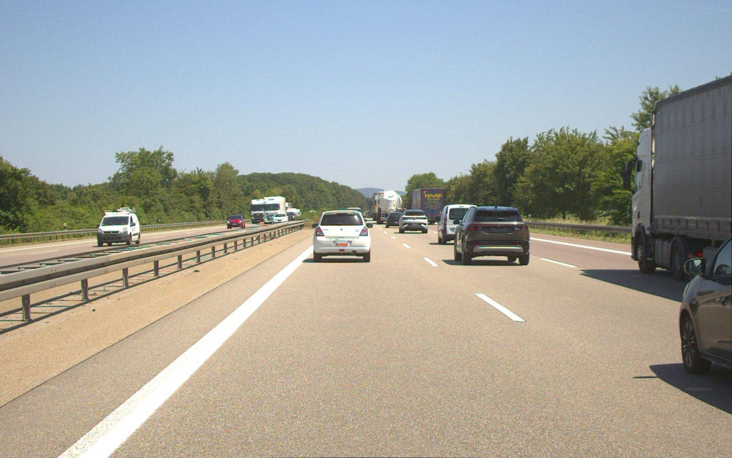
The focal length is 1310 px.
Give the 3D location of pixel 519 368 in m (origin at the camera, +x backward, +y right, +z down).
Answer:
(-12.62, 1.50, 1.38)

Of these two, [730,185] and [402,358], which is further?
[730,185]

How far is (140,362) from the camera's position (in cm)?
1311

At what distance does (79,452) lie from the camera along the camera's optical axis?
27.1 ft

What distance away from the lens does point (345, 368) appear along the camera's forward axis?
12.6m

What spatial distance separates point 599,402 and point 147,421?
11.8 ft

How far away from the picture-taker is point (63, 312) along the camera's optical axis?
1953cm

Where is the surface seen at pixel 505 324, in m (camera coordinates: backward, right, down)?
(-17.50, 1.90, 1.33)

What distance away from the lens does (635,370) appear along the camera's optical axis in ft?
41.4

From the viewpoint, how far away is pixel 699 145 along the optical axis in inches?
1093

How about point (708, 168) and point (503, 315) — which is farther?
point (708, 168)

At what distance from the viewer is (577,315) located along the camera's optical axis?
62.4 feet

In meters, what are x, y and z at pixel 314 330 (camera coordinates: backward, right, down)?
(-16.62, -0.63, 1.34)

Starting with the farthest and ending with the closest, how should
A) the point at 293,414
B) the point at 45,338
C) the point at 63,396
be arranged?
1. the point at 45,338
2. the point at 63,396
3. the point at 293,414

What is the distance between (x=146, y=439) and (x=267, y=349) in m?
5.78

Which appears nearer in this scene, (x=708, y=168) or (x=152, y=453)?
(x=152, y=453)

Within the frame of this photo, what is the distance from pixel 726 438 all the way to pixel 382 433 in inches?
92.2

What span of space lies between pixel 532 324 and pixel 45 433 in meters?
9.68

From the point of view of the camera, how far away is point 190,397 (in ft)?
35.1

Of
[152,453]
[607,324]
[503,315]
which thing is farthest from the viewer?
[503,315]

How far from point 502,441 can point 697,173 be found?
798 inches

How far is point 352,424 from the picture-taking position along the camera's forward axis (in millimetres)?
9334

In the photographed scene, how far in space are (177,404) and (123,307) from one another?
10.4 m
